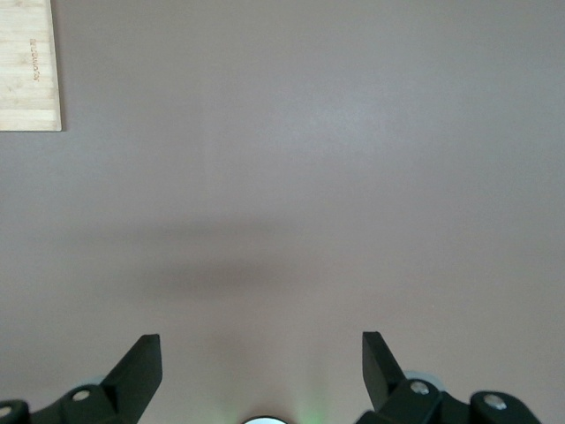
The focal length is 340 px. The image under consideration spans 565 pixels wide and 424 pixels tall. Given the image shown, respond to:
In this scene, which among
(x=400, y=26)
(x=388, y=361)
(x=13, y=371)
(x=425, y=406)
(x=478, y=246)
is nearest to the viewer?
(x=425, y=406)

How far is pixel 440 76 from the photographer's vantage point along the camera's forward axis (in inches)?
23.57

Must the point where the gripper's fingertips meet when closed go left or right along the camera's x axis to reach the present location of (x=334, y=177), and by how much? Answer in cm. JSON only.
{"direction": "right", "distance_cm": 10.1}

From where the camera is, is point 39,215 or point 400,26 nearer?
point 400,26

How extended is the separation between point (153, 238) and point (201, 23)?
0.397m

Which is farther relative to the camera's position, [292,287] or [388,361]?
[292,287]

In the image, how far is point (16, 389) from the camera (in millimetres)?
698

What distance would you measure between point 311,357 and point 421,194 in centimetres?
38.1

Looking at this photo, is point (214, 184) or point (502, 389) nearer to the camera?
point (214, 184)

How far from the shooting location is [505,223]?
63.3 cm

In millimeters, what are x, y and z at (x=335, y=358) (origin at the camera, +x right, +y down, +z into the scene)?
(100, 288, 678)

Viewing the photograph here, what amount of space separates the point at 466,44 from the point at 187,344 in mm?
760

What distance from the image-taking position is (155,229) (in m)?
0.646

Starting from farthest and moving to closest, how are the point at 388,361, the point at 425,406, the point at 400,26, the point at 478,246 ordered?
the point at 478,246, the point at 400,26, the point at 388,361, the point at 425,406

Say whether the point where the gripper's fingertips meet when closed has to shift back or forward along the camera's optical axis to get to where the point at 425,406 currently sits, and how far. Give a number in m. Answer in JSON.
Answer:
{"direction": "back", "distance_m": 0.068}

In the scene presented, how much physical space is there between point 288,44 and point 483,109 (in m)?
0.366

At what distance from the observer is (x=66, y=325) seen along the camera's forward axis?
67.7cm

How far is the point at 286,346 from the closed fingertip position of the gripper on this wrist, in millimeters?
552

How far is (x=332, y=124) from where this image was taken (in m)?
0.613

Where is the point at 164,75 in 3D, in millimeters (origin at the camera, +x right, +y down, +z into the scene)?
(-214, -246, 606)

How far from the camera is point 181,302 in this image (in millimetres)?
666

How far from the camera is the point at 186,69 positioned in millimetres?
604

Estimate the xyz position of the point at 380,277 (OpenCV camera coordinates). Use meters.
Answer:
(0.184, 0.123, 0.653)

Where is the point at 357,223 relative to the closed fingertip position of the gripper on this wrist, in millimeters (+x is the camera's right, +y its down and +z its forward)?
(146, -42, 475)

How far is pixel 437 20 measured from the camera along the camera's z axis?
0.585 metres

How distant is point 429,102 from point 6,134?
0.771 meters

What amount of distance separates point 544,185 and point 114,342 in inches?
34.56
